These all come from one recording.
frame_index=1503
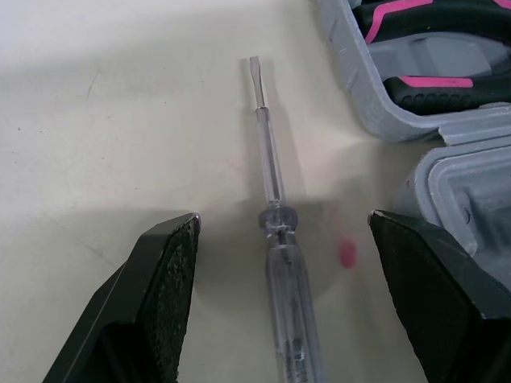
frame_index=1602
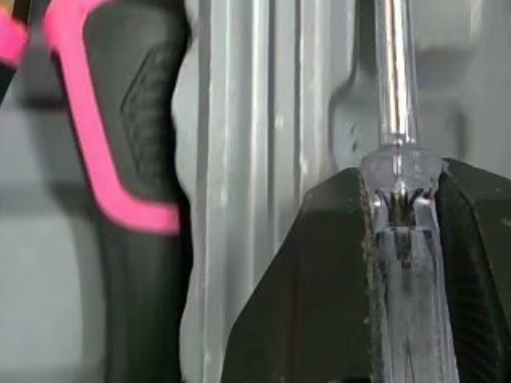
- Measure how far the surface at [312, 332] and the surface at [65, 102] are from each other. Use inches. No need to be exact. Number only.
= 3
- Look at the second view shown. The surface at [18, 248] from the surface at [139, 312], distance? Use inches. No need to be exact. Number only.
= 1
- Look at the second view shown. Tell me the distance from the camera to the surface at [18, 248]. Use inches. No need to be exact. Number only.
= 4
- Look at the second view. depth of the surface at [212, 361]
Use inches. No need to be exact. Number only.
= 4
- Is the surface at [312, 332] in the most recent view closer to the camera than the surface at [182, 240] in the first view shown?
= Yep
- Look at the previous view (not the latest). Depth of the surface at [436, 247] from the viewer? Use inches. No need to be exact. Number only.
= 3
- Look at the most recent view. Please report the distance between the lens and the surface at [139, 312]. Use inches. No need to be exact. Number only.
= 4
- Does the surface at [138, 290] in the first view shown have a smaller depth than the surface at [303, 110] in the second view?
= Yep
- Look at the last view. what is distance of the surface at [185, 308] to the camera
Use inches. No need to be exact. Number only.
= 4
